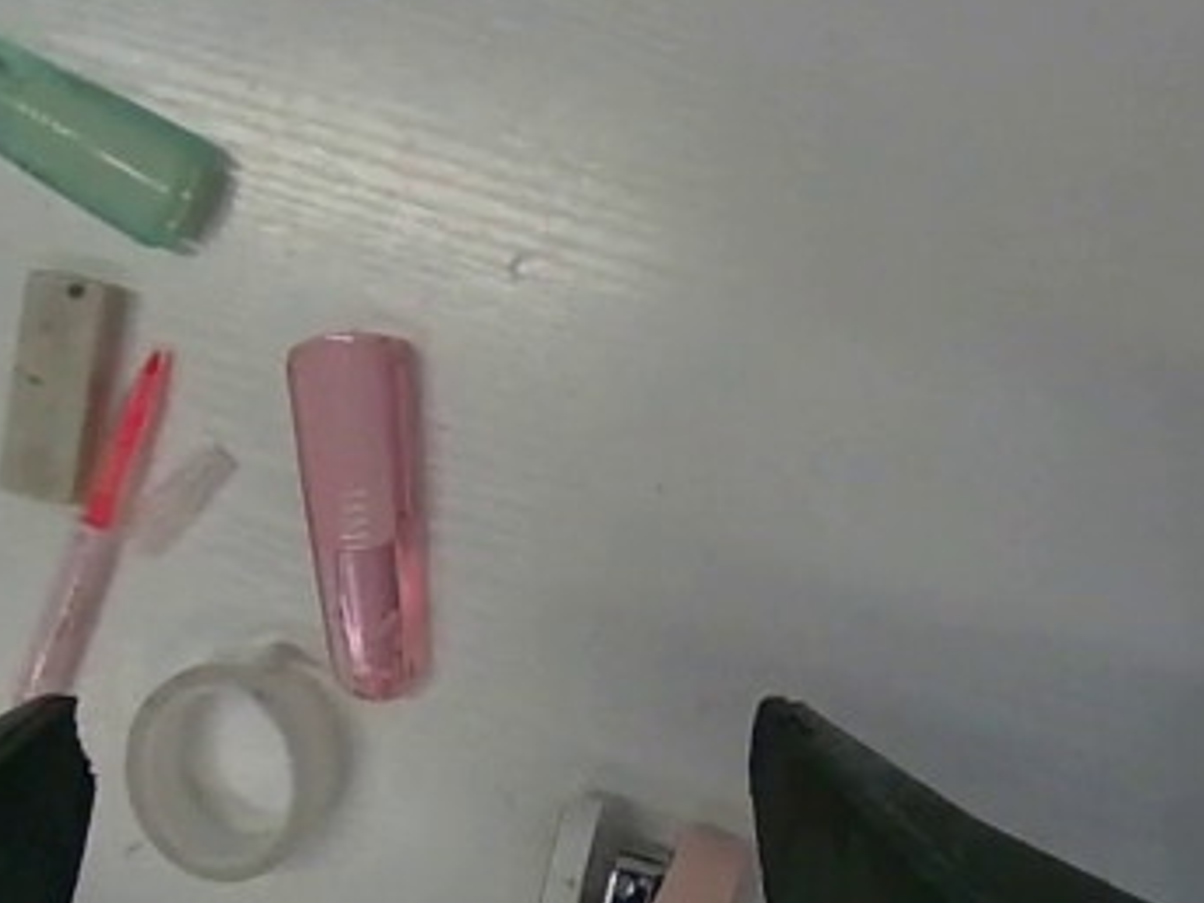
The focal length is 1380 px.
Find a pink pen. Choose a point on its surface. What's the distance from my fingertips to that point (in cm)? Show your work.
Where the fingertips would meet: at (414, 734), depth ≈ 14.9 cm
Pink pen: at (355, 400), depth ≈ 30.8 cm
Forward = object depth - fingertip depth = 30.8 - 14.9 = 15.9 cm
Right of the fingertips ≈ -2.0 cm
Down from the fingertips ≈ -5.4 cm
Distance = √(forward² + right² + down²) = √(15.9² + (-2.0)² + (-5.4)²) = 16.9 cm
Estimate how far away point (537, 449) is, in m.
0.313
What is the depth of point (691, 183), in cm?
29.7
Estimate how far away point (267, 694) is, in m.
0.319
